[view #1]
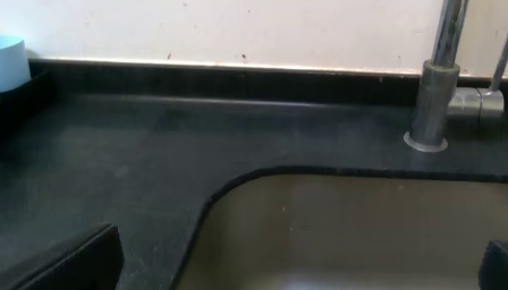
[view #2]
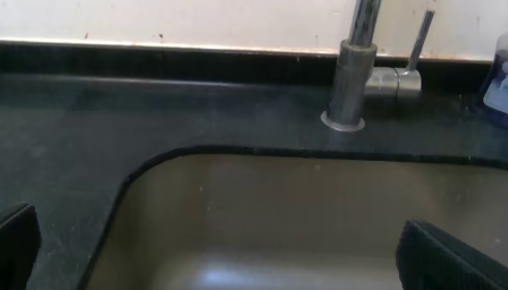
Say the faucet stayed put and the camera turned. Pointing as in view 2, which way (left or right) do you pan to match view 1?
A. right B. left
B
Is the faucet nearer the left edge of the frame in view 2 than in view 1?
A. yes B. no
A
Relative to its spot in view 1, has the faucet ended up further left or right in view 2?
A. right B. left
B
